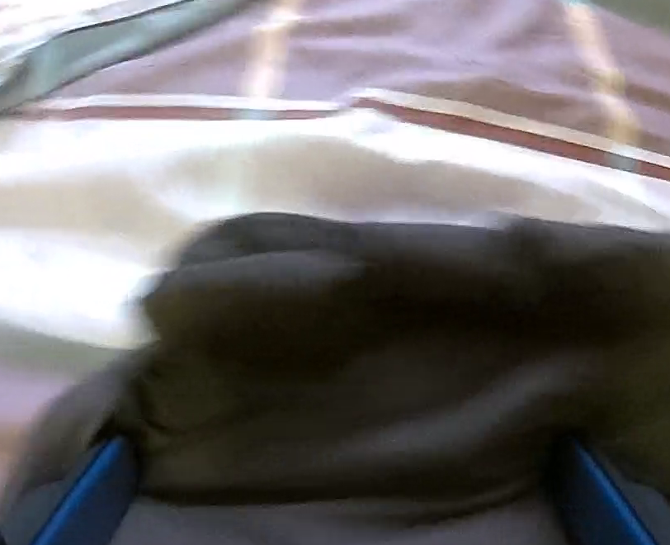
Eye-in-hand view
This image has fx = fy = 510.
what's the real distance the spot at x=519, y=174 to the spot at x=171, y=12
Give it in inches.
10.1 inches
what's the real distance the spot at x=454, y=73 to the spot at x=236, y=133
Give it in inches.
5.0 inches
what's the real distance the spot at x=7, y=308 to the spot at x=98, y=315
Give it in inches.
2.5 inches
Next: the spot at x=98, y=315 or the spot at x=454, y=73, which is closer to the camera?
the spot at x=98, y=315
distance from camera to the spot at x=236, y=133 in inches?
10.3 inches
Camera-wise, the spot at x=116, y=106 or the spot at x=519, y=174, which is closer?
the spot at x=519, y=174
